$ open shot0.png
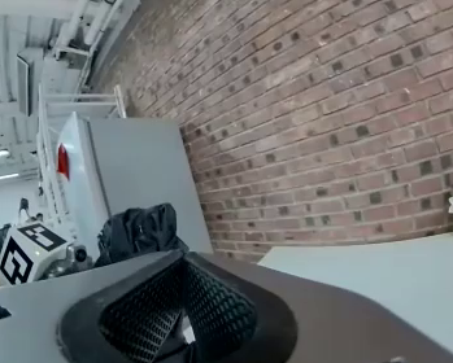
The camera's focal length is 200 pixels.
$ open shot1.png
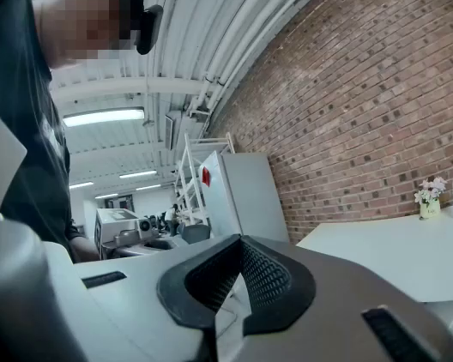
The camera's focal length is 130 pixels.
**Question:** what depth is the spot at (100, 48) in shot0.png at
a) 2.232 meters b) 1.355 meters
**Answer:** b

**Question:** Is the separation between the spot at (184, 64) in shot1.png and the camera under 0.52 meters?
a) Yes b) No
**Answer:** b

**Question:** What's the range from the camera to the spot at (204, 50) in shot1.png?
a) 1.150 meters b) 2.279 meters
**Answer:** a

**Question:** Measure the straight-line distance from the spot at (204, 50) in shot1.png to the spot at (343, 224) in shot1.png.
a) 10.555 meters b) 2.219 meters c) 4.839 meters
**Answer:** b

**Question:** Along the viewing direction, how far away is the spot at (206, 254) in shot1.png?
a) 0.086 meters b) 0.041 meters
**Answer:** a

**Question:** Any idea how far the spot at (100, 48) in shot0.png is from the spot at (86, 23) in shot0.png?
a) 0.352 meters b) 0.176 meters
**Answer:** a

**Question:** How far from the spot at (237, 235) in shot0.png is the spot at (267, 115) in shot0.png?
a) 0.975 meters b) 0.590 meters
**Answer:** b

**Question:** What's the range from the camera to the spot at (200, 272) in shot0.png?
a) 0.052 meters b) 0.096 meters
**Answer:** b

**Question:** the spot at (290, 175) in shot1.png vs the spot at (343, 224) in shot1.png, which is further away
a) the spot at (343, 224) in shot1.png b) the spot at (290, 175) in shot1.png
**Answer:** b

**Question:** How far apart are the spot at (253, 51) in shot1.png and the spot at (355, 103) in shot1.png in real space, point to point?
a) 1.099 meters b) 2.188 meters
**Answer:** a

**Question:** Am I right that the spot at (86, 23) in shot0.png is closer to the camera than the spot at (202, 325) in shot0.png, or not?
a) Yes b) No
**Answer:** b

